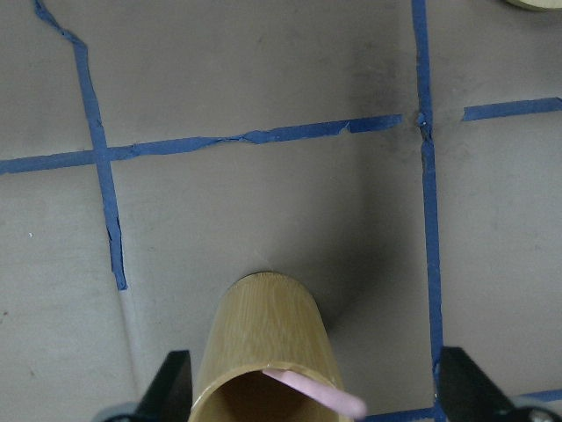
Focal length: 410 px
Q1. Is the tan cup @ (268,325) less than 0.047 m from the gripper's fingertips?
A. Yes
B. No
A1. B

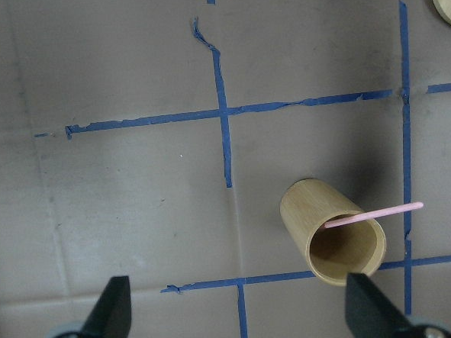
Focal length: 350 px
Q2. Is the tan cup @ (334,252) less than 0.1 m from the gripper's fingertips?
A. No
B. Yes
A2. A

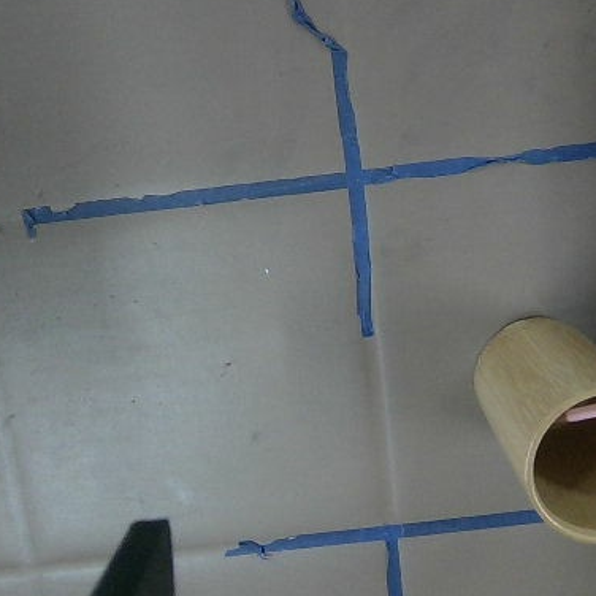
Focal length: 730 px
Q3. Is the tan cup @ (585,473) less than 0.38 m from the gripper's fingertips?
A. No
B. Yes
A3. B

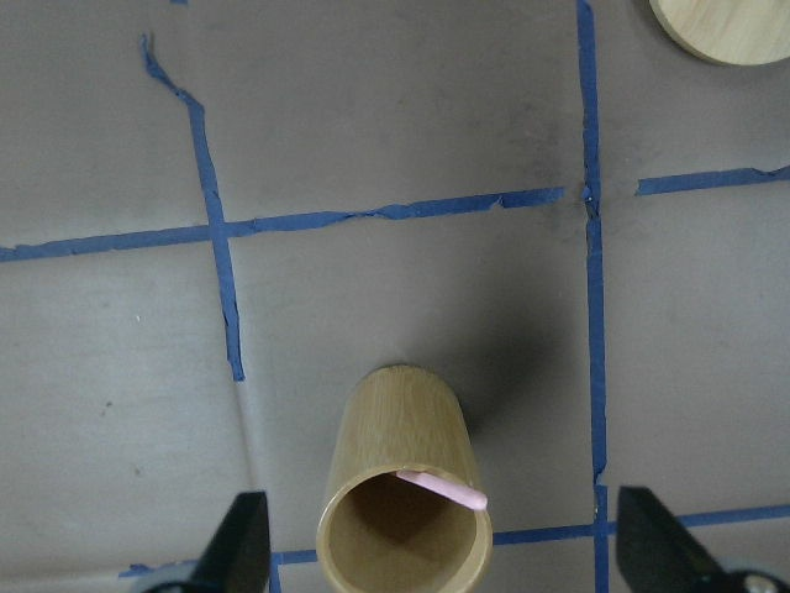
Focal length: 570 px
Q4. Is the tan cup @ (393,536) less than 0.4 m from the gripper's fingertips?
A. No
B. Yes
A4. B

